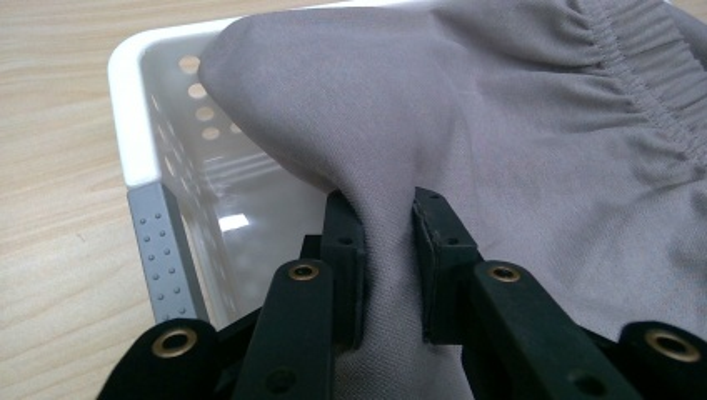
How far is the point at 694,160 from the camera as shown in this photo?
0.140 m

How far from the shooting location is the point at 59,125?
0.673 ft

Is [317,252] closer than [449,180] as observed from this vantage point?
Yes

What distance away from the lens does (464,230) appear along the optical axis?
0.263ft

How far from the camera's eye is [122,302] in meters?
0.171

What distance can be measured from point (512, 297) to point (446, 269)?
16mm

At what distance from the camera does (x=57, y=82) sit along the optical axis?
0.217 metres

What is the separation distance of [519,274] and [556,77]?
0.422ft

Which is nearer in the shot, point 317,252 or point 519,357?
point 519,357

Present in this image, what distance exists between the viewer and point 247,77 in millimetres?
91

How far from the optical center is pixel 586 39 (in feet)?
0.499

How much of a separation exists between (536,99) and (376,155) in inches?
4.39

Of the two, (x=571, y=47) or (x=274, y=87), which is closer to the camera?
(x=274, y=87)

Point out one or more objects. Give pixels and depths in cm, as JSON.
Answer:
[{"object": "soft peak", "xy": [275, 75], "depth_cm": 9.2}]

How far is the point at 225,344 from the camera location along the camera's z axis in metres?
0.065

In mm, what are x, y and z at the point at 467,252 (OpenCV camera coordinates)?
(24, 11, 75)

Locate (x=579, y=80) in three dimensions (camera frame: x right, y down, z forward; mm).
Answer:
(100, -52, 157)

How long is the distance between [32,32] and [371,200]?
0.275 m
